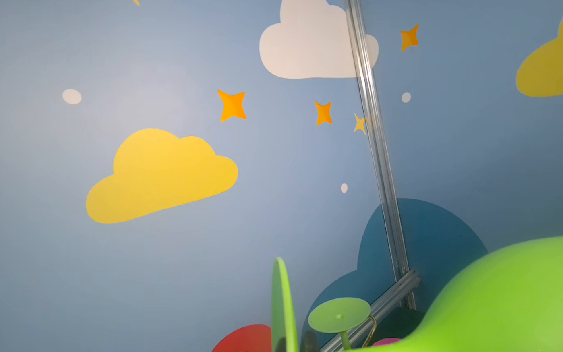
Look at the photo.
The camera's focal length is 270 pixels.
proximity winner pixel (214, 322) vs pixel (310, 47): pixel (214, 322)
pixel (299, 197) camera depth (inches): 25
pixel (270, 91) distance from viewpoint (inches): 24
